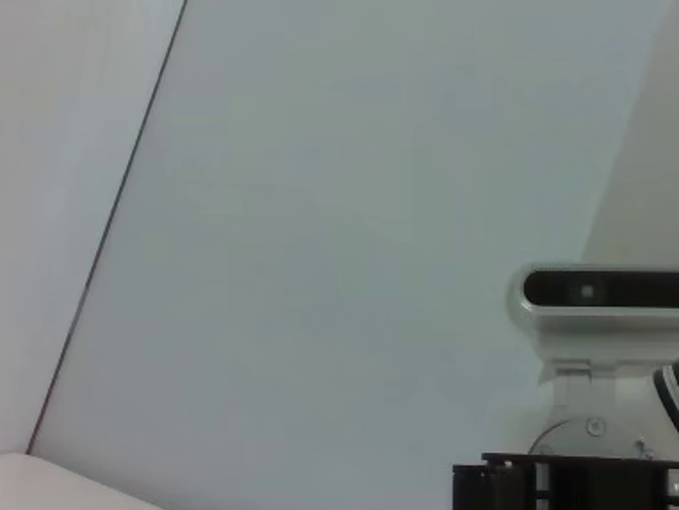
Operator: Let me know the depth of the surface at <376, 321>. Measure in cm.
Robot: 93.4
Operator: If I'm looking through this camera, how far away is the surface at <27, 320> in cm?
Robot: 89.8
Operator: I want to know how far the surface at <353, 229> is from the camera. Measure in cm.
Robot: 94.2
